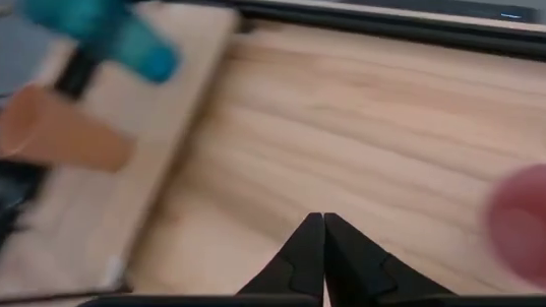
**To line up with the orange cup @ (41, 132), should the gripper slide right or left?**
left

**If the gripper travels 31 cm the way it's pointing, do its fingertips pass the point level with the orange cup? (yes/no)**
yes

